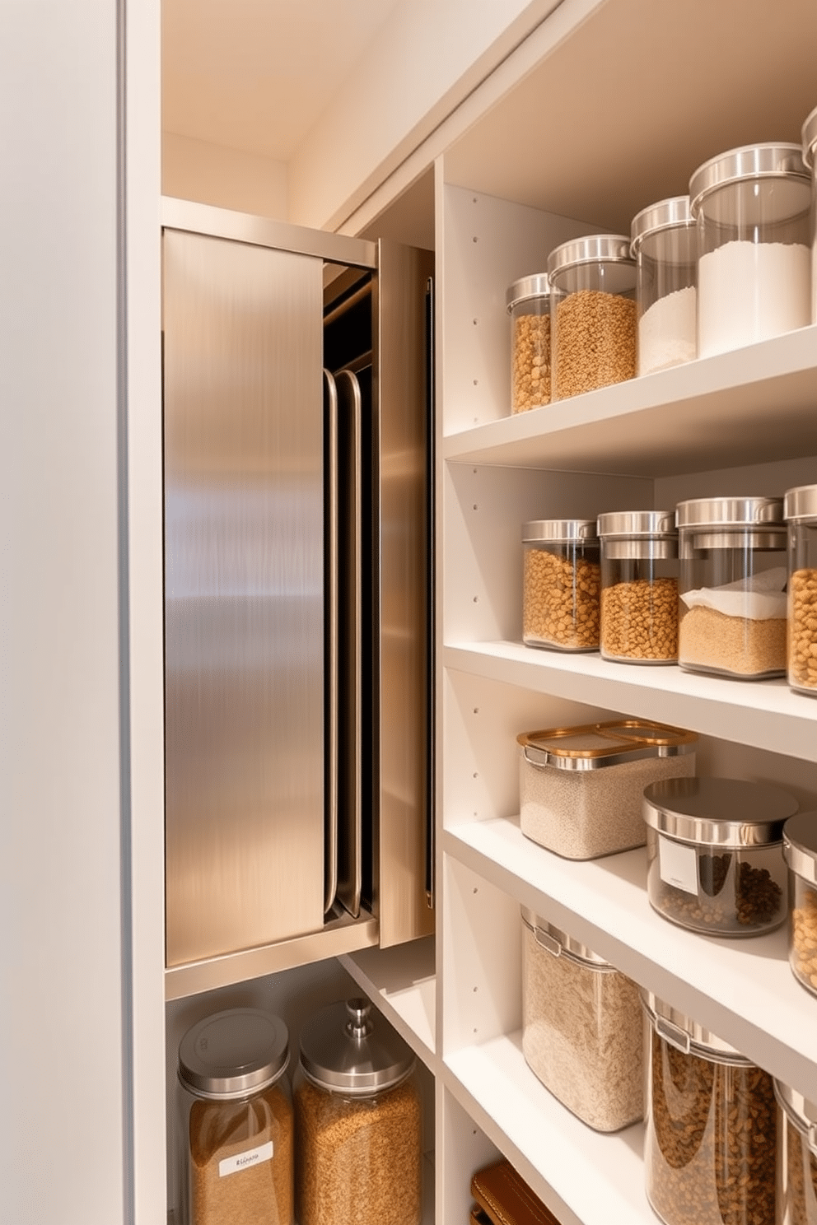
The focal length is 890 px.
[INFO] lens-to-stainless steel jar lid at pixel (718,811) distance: 90 cm
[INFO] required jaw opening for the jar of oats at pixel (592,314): 9 cm
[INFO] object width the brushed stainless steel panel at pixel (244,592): 18 cm
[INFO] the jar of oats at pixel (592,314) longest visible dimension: 17 cm
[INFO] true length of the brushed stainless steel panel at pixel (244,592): 86 cm
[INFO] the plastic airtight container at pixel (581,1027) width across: 14 cm
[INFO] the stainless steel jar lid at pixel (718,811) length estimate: 15 cm
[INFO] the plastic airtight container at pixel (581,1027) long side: 27 cm
